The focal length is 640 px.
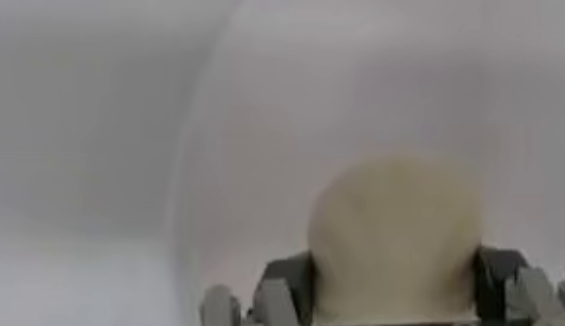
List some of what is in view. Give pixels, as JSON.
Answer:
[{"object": "bun", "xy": [395, 237]}]

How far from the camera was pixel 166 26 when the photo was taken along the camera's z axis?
0.298 m

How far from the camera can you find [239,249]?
0.969ft

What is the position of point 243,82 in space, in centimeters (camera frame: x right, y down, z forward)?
(-1.6, -3.6, 28.8)

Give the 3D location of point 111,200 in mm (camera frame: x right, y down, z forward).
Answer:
(-76, 16, 303)

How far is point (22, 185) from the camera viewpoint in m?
0.303

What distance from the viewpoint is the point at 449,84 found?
0.960 feet

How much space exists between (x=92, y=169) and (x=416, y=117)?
0.491 feet

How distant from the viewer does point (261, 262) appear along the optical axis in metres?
0.297

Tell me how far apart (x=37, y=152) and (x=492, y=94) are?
21.0 cm

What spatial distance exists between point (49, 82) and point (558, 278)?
9.97 inches

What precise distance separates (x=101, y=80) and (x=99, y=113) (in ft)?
0.049

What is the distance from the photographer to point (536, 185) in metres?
0.295

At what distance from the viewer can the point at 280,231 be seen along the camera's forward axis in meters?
0.296

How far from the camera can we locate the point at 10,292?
30.6 cm
